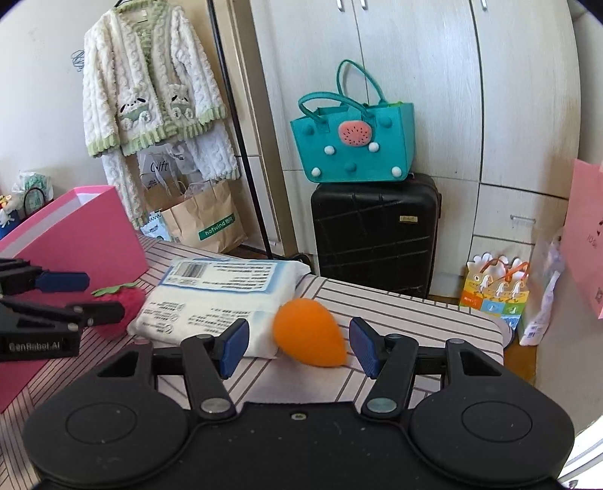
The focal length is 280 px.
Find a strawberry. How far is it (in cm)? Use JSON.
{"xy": [135, 301], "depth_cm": 21.3}
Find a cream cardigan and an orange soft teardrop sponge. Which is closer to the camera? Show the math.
Cream cardigan: pixel (151, 94), depth ≈ 75.7 cm
Orange soft teardrop sponge: pixel (309, 337), depth ≈ 16.0 cm
Compare the depths: 16.0 < 75.7
Answer: orange soft teardrop sponge
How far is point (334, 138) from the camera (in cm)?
65.5
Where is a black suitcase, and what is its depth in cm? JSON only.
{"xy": [375, 234], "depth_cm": 71.0}
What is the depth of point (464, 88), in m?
0.554
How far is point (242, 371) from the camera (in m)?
0.175
